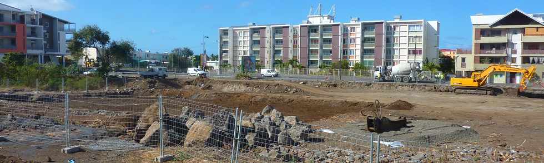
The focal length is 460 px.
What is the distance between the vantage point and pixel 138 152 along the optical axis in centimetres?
1011

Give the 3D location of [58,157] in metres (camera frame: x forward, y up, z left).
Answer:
(9.69, -1.62, 4.55)

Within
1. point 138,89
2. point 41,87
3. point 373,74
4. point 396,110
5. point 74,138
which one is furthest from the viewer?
point 373,74

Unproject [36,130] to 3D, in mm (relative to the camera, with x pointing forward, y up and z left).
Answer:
(13391, -1434, 6902)

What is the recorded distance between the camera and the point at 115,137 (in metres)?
12.5

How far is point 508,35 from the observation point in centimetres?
6475

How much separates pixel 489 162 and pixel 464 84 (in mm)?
28862

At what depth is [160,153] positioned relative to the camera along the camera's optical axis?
9.58 meters

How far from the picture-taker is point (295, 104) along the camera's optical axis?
30.0 m

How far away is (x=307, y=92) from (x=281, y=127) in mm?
24760

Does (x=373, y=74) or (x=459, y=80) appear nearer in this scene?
(x=459, y=80)

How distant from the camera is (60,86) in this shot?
3403 cm

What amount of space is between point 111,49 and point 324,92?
28014 mm

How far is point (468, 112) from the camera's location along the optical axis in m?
24.7

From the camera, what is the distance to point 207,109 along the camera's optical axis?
64.6 feet

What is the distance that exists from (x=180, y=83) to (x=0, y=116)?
33646 mm

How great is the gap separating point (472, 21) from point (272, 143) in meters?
64.4

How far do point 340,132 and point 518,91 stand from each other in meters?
26.7

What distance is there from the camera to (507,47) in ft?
212

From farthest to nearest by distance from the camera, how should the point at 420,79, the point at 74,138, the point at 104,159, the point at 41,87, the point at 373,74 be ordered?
the point at 373,74 > the point at 420,79 > the point at 41,87 > the point at 74,138 > the point at 104,159

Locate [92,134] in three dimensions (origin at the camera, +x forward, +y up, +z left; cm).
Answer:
(1291, -149, 507)

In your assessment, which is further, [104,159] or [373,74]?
[373,74]

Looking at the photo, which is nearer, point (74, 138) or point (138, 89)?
point (74, 138)
